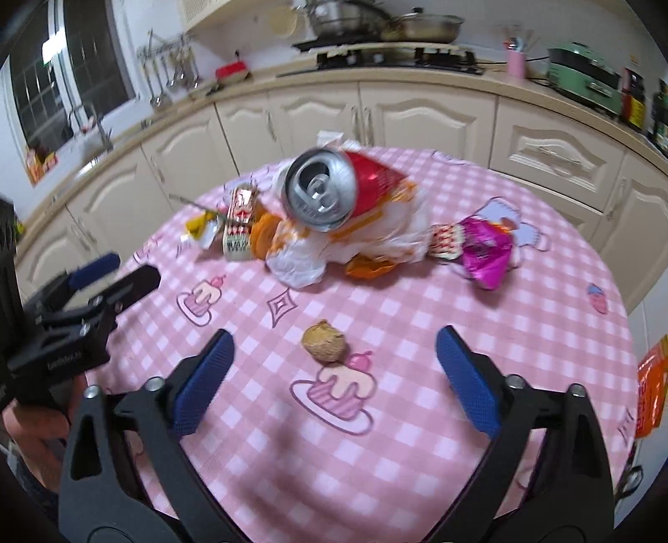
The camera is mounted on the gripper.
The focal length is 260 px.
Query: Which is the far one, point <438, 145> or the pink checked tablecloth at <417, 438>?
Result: Point <438, 145>.
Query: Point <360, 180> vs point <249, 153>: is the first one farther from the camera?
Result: No.
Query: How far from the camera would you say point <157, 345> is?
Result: Approximately 17.4cm.
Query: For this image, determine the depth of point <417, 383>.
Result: Approximately 13.4cm.
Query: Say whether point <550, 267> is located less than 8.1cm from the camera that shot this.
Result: No.
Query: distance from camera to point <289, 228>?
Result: Approximately 18.9cm.
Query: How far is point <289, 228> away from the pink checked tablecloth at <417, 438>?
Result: Approximately 16.4cm.
